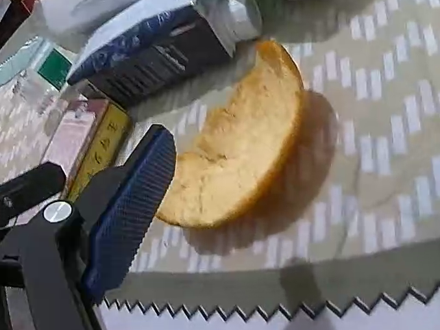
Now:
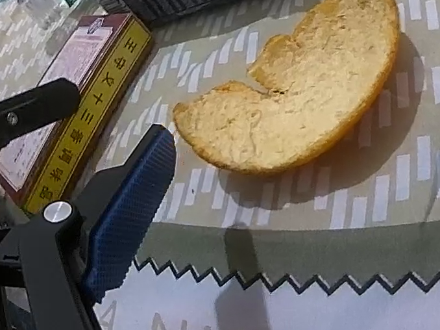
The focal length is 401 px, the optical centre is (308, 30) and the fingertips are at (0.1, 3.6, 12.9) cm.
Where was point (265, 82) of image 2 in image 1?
[208, 150]
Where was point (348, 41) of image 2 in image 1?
[272, 107]
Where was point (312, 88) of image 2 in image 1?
[246, 152]
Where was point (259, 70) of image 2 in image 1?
[203, 140]
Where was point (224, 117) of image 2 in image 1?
[179, 183]
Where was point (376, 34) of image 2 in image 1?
[290, 101]
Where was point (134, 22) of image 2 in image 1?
[111, 106]
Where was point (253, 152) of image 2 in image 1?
[200, 211]
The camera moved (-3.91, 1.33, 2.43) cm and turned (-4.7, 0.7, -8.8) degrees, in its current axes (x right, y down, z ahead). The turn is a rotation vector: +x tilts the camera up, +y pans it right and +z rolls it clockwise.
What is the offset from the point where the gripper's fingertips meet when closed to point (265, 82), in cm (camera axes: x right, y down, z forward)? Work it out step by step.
In image 1: (208, 150)
Lens distortion: too large to triangulate
Depth by eye: about 15.7 cm
Right of the camera = (x - centre x) * depth / focal length = (265 - 308) * 15.7 / 401 = -1.7 cm
Down from the camera = (y - centre y) * depth / focal length = (82 - 30) * 15.7 / 401 = 2.0 cm
Offset = (right, down, depth) - fingertips = (-1.7, 2.0, 15.7) - (0.1, 3.6, 12.9) = (-1.8, -1.6, 2.8) cm
Is that point where the fingertips would close? no
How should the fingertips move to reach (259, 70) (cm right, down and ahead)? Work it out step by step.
In image 1: (203, 140)
Lens distortion: too large to triangulate
Depth by eye: about 15.9 cm
Right of the camera = (x - centre x) * depth / focal length = (259 - 308) * 15.9 / 401 = -1.9 cm
Down from the camera = (y - centre y) * depth / focal length = (70 - 30) * 15.9 / 401 = 1.6 cm
Offset = (right, down, depth) - fingertips = (-1.9, 1.6, 15.9) - (0.1, 3.6, 12.9) = (-2.0, -2.0, 3.0) cm
Is that point where the fingertips would close? no
